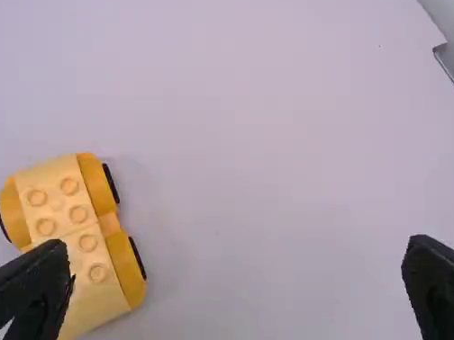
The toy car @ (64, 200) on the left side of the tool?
yep
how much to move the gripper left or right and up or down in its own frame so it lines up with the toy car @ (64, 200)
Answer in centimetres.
left by 9.1 centimetres and down by 4.1 centimetres
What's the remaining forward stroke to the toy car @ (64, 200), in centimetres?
7.8 centimetres
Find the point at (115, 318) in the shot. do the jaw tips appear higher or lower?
higher
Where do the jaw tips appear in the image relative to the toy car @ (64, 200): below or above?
below
